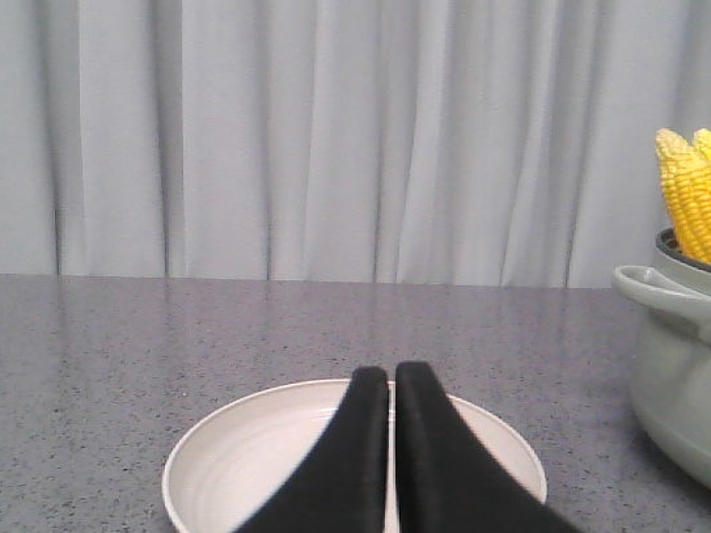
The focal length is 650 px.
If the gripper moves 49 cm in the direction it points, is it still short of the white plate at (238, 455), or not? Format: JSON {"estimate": false}
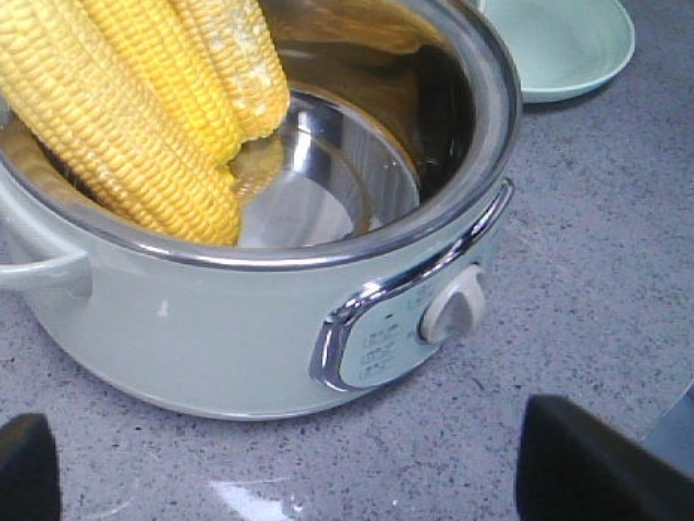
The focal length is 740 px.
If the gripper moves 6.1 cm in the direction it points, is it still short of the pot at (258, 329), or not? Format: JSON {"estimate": true}
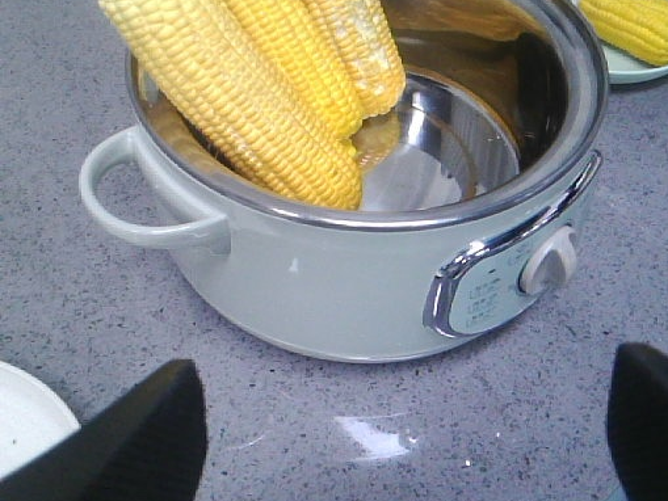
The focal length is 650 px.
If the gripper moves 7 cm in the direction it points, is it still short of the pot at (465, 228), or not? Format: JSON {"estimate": true}
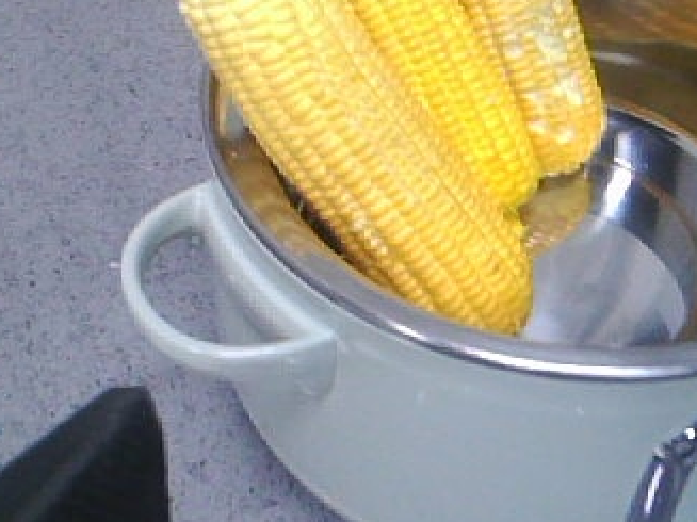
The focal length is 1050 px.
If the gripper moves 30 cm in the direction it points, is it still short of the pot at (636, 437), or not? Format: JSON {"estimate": false}
